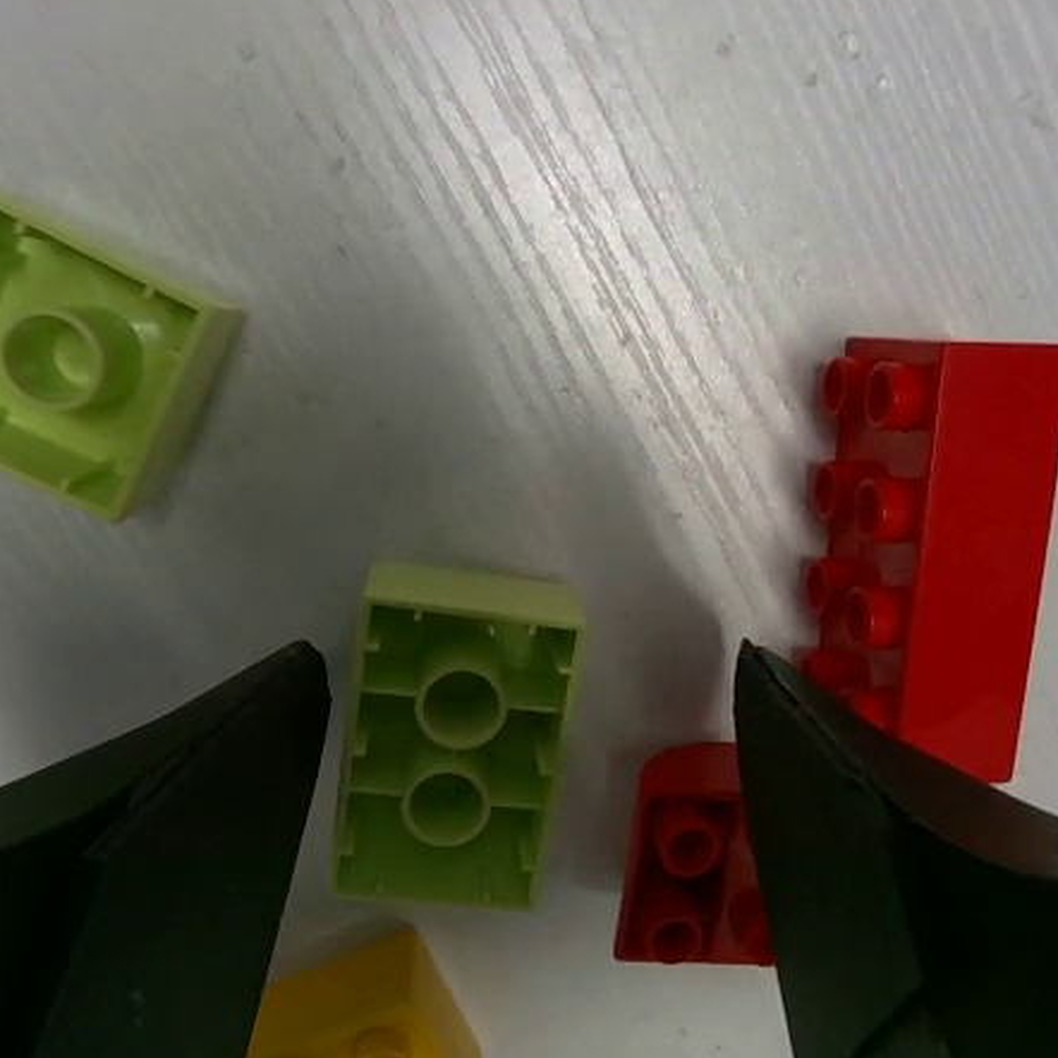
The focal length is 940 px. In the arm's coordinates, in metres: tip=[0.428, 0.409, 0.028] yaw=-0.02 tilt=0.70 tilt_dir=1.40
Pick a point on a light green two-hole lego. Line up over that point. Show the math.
Light green two-hole lego: at (453, 733)
Going straight down, the gripper lands at: (528, 666)
Error right in the picture ≈ -0.012 m
Error up in the picture ≈ -0.005 m
Picture right, in the arm's axes = (cos(yaw), sin(yaw)) = (cos(-0.02), sin(-0.02)) = (1.000, -0.020)
Picture up, in the arm's axes = (-sin(yaw), cos(yaw)) = (0.020, 1.000)
Move = error right · picture right + error up · picture up = -0.012 · (1.000, -0.020) + (-0.005) · (0.020, 1.000) = (-0.012, -0.005) m
New position = tip + move = (0.428, 0.409) + (-0.012, -0.005) = (0.416, 0.404) m
Distance to move = √((-0.012)² + (-0.005)²) = 0.013 m
Lined up before the move (within 0.02 m)? 0.013 < 0.02, so yes
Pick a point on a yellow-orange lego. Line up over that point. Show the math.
Yellow-orange lego: at (369, 1056)
Going straight down, the gripper lands at: (528, 666)
Error right in the picture ≈ -0.026 m
Error up in the picture ≈ -0.061 m
Picture right, in the arm's axes = (cos(yaw), sin(yaw)) = (cos(-0.02), sin(-0.02)) = (1.000, -0.020)
Picture up, in the arm's axes = (-sin(yaw), cos(yaw)) = (0.020, 1.000)
Move = error right · picture right + error up · picture up = -0.026 · (1.000, -0.020) + (-0.061) · (0.020, 1.000) = (-0.027, -0.060) m
New position = tip + move = (0.428, 0.409) + (-0.027, -0.060) = (0.401, 0.349) m
Distance to move = √((-0.027)² + (-0.060)²) = 0.066 m
Lined up before the move (within 0.02 m)? 0.066 ≥ 0.02, so no
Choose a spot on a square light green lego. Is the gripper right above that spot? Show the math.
Square light green lego: at (56, 345)
Going straight down, the gripper lands at: (528, 666)
Error right in the picture ≈ -0.062 m
Error up in the picture ≈ 0.048 m
Picture right, in the arm's axes = (cos(yaw), sin(yaw)) = (cos(-0.02), sin(-0.02)) = (1.000, -0.020)
Picture up, in the arm's axes = (-sin(yaw), cos(yaw)) = (0.020, 1.000)
Move = error right · picture right + error up · picture up = -0.062 · (1.000, -0.020) + 0.048 · (0.020, 1.000) = (-0.061, 0.049) m
New position = tip + move = (0.428, 0.409) + (-0.061, 0.049) = (0.367, 0.458) m
Distance to move = √((-0.061)² + 0.049²) = 0.078 m
Lined up (within 0.02 m)? 0.078 ≥ 0.02, so no
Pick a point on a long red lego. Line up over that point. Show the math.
Long red lego: at (956, 549)
Going straight down, the gripper lands at: (528, 666)
Error right in the picture ≈ 0.056 m
Error up in the picture ≈ 0.023 m
Picture right, in the arm's axes = (cos(yaw), sin(yaw)) = (cos(-0.02), sin(-0.02)) = (1.000, -0.020)
Picture up, in the arm's axes = (-sin(yaw), cos(yaw)) = (0.020, 1.000)
Move = error right · picture right + error up · picture up = 0.056 · (1.000, -0.020) + 0.023 · (0.020, 1.000) = (0.056, 0.022) m
New position = tip + move = (0.428, 0.409) + (0.056, 0.022) = (0.484, 0.431) m
Distance to move = √(0.056² + 0.022²) = 0.060 m
Lined up before the move (within 0.02 m)? 0.060 ≥ 0.02, so no
